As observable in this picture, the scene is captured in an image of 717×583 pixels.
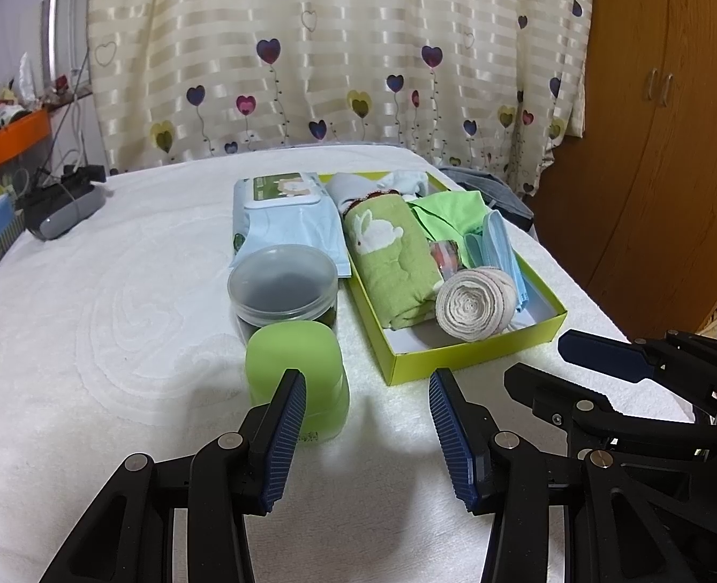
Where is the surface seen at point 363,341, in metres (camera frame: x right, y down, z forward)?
(0.004, 0.036, 0.240)

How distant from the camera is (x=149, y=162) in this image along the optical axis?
581 millimetres

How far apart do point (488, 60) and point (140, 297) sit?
0.979m

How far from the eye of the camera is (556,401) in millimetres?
110

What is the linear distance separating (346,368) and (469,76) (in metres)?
0.891

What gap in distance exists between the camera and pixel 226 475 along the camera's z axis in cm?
6.5

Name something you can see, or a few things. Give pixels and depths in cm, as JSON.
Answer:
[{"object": "green jar", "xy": [325, 371], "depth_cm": 15.1}]

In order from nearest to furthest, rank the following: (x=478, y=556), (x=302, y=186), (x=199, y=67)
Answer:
(x=478, y=556) < (x=302, y=186) < (x=199, y=67)

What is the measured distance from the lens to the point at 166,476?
0.217 ft

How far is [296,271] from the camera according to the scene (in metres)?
0.210

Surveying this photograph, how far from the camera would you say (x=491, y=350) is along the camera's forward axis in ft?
0.706

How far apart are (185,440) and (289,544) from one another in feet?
0.294

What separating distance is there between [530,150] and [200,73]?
3.114 ft

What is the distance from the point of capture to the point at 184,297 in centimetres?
26.3

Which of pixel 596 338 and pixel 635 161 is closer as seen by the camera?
pixel 596 338

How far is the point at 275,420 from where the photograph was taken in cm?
8.7

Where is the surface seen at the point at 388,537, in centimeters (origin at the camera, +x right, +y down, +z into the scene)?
(1.5, 12.8, 13.7)
